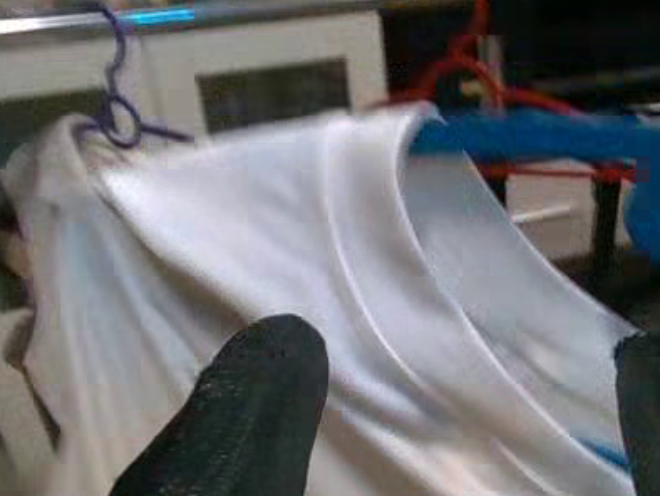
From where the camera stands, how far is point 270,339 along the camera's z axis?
0.305 feet

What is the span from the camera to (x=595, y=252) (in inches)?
31.97

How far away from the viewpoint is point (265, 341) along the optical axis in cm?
9.2

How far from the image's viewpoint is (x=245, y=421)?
0.07m

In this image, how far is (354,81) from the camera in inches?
39.71

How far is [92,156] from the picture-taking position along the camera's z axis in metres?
0.53
